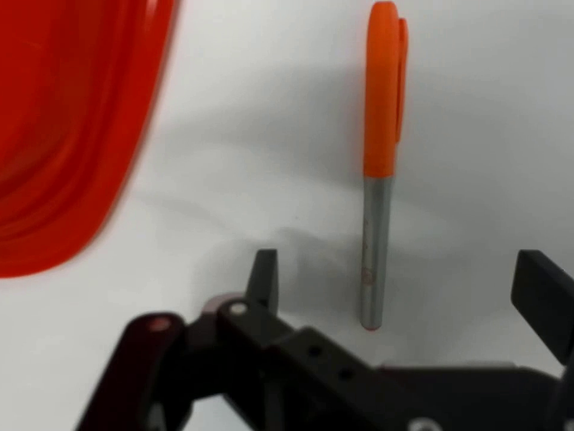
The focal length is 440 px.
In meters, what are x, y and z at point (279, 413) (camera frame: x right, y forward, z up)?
(-0.002, 0.099, -0.045)

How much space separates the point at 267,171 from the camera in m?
0.19

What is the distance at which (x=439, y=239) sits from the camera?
20.1 cm

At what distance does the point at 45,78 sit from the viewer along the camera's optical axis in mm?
160

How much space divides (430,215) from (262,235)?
0.252 feet

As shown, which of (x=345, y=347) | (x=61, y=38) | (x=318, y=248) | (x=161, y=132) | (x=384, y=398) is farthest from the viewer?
(x=345, y=347)

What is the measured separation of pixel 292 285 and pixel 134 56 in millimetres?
117

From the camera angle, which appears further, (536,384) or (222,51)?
(222,51)

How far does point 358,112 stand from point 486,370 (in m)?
0.12

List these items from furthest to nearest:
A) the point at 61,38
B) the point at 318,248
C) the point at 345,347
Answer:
the point at 345,347, the point at 318,248, the point at 61,38

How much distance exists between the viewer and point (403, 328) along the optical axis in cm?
21.9

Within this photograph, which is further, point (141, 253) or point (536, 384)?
point (141, 253)

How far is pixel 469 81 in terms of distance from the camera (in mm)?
175

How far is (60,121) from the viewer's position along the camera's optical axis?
0.542ft

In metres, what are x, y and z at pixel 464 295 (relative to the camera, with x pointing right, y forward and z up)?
(0.088, 0.213, -0.040)

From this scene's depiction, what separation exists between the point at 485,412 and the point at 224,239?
137 mm

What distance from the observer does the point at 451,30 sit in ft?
0.55

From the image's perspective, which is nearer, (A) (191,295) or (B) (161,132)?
(B) (161,132)

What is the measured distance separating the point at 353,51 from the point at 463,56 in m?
0.04

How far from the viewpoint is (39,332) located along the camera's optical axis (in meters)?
0.21

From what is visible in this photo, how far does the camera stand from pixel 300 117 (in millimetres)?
179

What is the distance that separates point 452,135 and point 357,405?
0.14 metres

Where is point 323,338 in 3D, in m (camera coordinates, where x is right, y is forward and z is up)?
(0.008, 0.096, -0.027)
